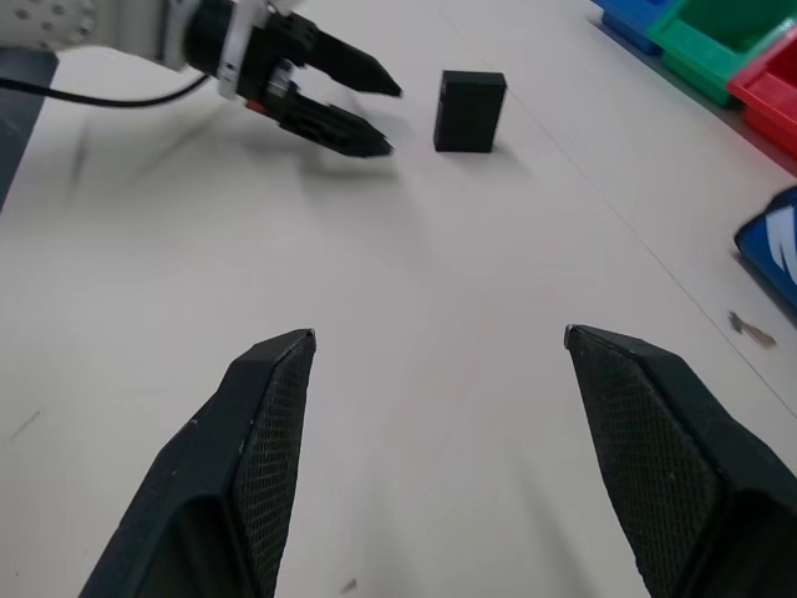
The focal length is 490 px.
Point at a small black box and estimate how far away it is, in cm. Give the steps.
Location: (471, 96)
Endpoints: (465, 151), (475, 73)
Size in pixels = sqrt((475 - 465)**2 + (151 - 73)**2) = 79 px
Actual size ~ 5.4 cm
Distance from the camera = focal length * actual size / size in pixels = 490 * 5.4 / 79 = 33.5 cm
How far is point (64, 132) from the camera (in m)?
0.34
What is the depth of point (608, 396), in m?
0.09
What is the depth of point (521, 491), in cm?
19.6
